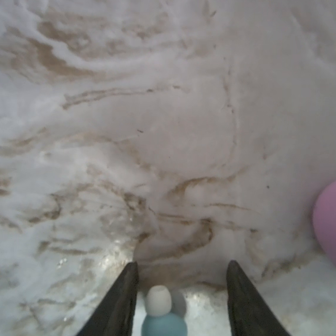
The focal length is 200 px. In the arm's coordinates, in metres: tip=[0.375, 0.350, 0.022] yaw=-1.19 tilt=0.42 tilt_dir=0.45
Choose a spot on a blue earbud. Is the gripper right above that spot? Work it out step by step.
Blue earbud: pixel (162, 321)
Where the gripper would land: (181, 268)
Offset right in the image: about -0.008 m
Offset up in the image: about -0.016 m
Image right, in the arm's axes = (cos(yaw), sin(yaw)) = (cos(-1.19), sin(-1.19)) = (0.372, -0.928)
Image up, in the arm's axes = (-sin(yaw), cos(yaw)) = (0.928, 0.372)
Move = offset right * image right + offset up * image up = -0.008 * (0.372, -0.928) + (-0.016) * (0.928, 0.372) = (-0.018, 0.001) m
Target = tip + move = (0.375, 0.350) + (-0.018, 0.001) = (0.357, 0.351) m
Distance to move = sqrt((-0.018)^2 + 0.001^2) = 0.018 m
Lined up (within 0.02 m)? 0.018 < 0.02, so yes
